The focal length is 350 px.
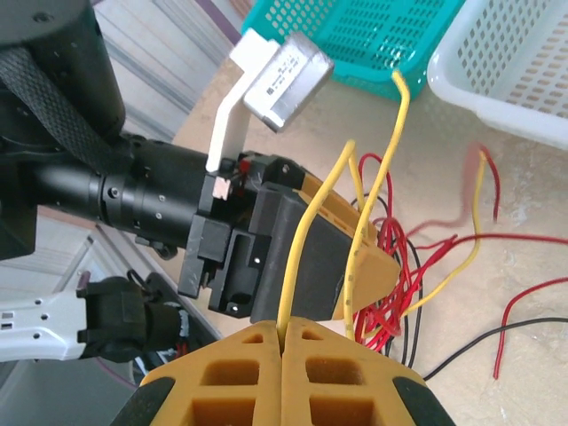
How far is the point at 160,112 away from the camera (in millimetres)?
678

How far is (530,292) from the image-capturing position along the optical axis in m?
0.308

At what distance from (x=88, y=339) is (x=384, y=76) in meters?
0.399

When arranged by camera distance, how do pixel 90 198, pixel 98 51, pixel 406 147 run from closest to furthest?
pixel 98 51 < pixel 90 198 < pixel 406 147

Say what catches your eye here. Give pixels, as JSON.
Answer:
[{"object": "yellow cable", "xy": [306, 226]}]

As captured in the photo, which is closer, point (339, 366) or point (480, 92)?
point (339, 366)

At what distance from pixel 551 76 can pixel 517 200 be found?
0.131 metres

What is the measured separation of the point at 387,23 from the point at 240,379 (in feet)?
1.696

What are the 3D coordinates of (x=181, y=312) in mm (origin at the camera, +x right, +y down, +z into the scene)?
(-140, 143, 487)

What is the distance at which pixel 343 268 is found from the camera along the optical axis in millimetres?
145

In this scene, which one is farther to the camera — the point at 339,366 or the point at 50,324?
the point at 50,324

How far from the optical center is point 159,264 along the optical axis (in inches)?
22.29

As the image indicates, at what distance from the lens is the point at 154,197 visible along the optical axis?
178 millimetres

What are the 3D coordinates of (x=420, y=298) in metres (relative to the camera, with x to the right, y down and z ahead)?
(0.139, 0.088, 0.349)

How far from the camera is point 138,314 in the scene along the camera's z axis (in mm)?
404

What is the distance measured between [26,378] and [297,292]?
75.1cm

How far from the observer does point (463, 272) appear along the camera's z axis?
0.340 m

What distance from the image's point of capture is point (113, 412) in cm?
51.9
